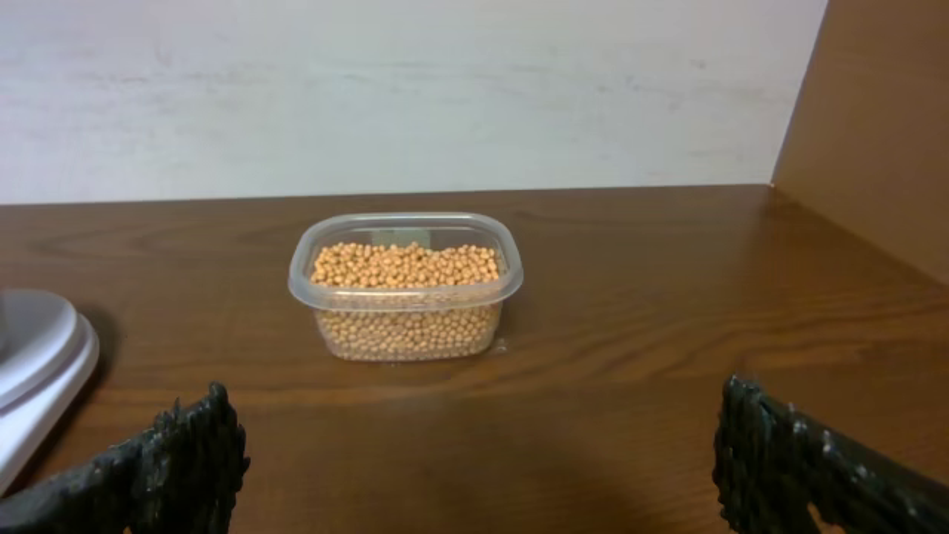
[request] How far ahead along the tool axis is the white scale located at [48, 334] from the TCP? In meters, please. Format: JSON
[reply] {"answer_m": 0.189}
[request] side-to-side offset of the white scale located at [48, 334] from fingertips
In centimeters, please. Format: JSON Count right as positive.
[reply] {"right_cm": -27.6}
